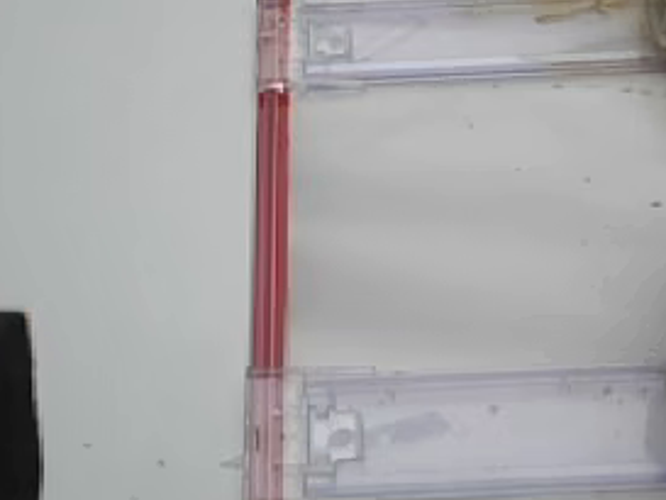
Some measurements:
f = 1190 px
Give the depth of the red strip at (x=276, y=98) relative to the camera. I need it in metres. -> Approx. 0.377 m
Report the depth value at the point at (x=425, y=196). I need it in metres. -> Approx. 0.363 m
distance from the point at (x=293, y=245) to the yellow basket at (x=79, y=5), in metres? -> I don't see a yellow basket.
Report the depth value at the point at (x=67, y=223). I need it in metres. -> Approx. 0.360 m
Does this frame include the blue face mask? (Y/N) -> N
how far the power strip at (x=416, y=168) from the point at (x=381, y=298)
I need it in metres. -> I don't see a power strip.
